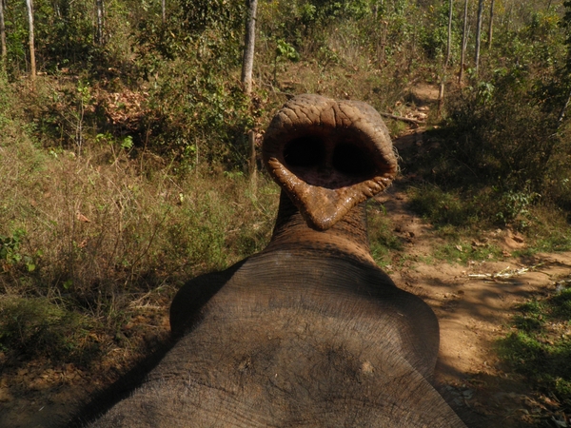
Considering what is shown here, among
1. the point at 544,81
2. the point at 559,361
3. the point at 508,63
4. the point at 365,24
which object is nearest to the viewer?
the point at 559,361

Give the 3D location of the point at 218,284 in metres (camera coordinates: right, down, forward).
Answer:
(-0.27, 0.28, 2.16)

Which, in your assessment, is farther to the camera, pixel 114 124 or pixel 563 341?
pixel 114 124

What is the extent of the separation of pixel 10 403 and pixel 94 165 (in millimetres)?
3900

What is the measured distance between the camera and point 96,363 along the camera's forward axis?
404cm

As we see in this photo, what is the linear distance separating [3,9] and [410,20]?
11280 mm

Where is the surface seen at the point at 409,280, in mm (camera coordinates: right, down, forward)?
(1381, 735, 6051)

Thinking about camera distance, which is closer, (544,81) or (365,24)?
(544,81)

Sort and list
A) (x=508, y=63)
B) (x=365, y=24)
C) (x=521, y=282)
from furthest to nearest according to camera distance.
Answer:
(x=365, y=24) → (x=508, y=63) → (x=521, y=282)

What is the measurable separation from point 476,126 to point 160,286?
20.3 ft

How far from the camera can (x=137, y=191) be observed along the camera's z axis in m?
5.64

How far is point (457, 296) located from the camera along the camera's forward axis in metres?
5.60

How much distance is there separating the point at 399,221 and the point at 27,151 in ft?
16.6

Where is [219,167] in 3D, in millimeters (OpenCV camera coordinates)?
(-917, -640, 7543)

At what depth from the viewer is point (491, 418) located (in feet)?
11.9

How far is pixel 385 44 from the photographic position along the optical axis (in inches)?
551

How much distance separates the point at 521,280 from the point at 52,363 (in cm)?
467

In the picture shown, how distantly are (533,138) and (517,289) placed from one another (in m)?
3.32

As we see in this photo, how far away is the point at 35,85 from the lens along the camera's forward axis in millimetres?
9211

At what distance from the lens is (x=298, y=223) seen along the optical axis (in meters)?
2.55

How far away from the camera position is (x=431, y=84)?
1301 centimetres

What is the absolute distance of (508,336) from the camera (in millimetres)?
4734

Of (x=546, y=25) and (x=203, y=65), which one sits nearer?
(x=203, y=65)
